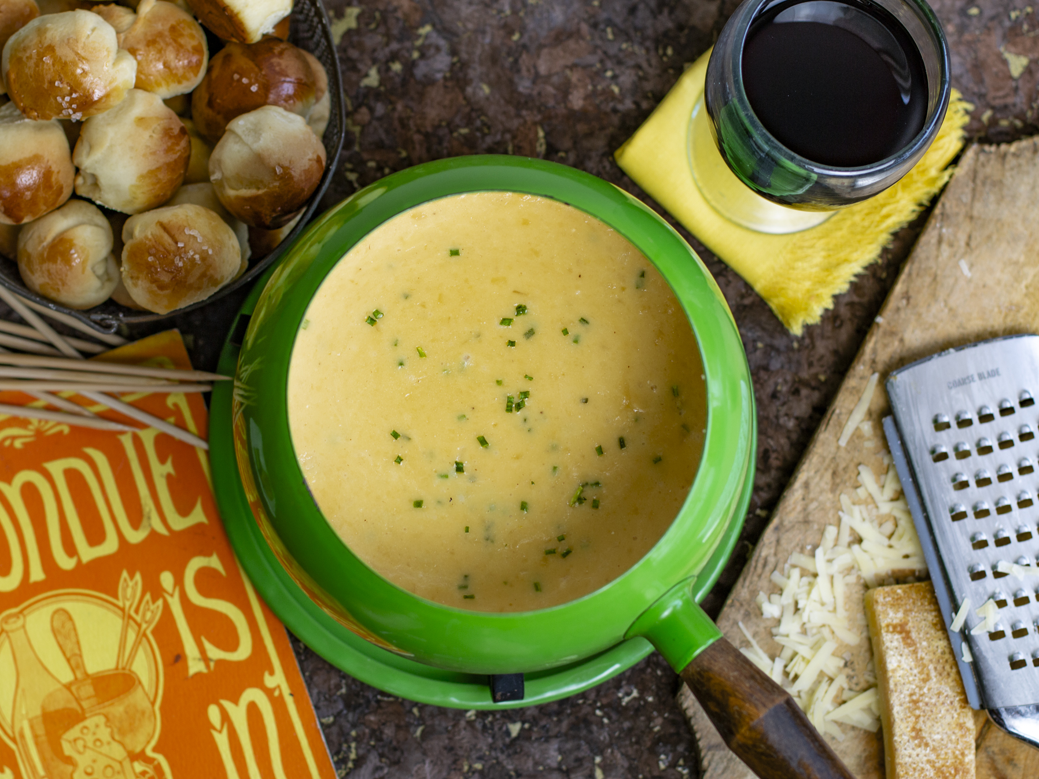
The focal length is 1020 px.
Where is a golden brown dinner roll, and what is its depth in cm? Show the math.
Location: (66, 66)
Endpoints: (3, 67), (136, 64)
Size in the image = √((136 − 3)² + (67 − 64)²) = 133 px
True size ≈ 5.2 cm
Distance = focal length × true size ÷ size in the image = 1020 × 5.2 ÷ 133 = 39.9 cm
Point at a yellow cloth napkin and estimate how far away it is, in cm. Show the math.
Location: (785, 255)
Endpoints: (615, 159), (899, 226)
Size in the image = √((899 − 615)² + (226 − 159)²) = 292 px
True size ≈ 13.6 cm
Distance = focal length × true size ÷ size in the image = 1020 × 13.6 ÷ 292 = 47.5 cm
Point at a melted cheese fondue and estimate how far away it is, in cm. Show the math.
Location: (498, 401)
Endpoints: (369, 235), (626, 568)
Size in the image = √((626 − 369)² + (568 − 235)²) = 421 px
True size ≈ 16.2 cm
Distance = focal length × true size ÷ size in the image = 1020 × 16.2 ÷ 421 = 39.2 cm
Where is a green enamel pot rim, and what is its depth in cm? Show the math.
Location: (413, 611)
Endpoints: (236, 387), (748, 490)
Size in the image = √((748 − 236)² + (490 − 387)²) = 522 px
True size ≈ 19.3 cm
Distance = focal length × true size ÷ size in the image = 1020 × 19.3 ÷ 522 = 37.7 cm
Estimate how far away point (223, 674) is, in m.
0.47
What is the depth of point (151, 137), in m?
0.41
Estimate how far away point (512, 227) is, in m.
0.39
